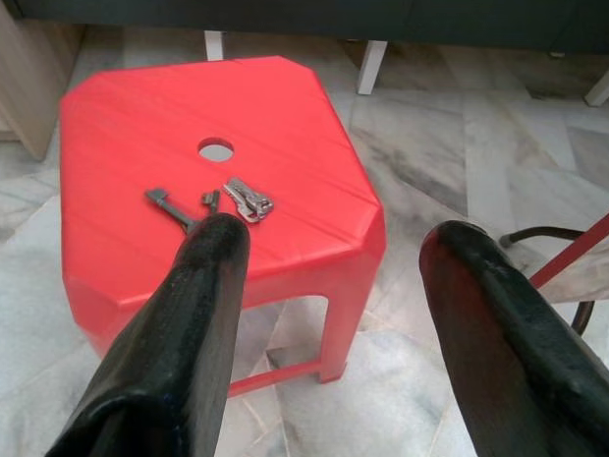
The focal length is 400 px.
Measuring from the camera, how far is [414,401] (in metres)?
0.704

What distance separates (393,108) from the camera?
110.2cm

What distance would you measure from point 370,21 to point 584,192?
70.9 centimetres

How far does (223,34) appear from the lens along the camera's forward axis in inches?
37.47

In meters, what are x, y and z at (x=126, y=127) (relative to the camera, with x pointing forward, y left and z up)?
(0.372, 0.165, 0.094)

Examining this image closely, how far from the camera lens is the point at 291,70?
17.43 inches

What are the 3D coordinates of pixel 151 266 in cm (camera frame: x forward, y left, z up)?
(30.3, 11.5, -2.9)

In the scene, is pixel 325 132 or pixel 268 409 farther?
pixel 268 409

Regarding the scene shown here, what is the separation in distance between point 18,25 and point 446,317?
1010 mm

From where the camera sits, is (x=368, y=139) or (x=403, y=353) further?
(x=368, y=139)

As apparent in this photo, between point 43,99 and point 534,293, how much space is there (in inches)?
41.19

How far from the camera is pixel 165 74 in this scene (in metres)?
0.416

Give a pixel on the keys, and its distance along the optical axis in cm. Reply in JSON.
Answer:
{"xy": [212, 199], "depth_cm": 33.4}

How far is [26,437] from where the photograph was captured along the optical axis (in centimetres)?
61.5

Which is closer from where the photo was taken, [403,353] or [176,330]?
[176,330]

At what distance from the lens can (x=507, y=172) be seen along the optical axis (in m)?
1.031

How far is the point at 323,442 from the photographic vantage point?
0.655 meters

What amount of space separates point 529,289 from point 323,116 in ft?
1.190
